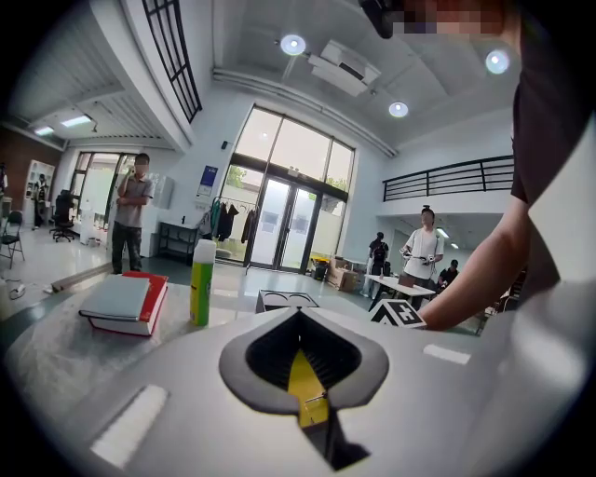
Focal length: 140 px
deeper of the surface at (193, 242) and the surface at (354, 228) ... The surface at (354, 228)
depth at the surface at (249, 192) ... 10.7 feet
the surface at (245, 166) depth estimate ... 10.3 feet
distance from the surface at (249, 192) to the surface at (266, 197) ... 1.5 feet
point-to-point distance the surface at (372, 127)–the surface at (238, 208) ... 16.7 feet
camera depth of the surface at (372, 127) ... 12.2 feet
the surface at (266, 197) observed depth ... 11.3 feet
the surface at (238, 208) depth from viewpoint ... 10.4 feet
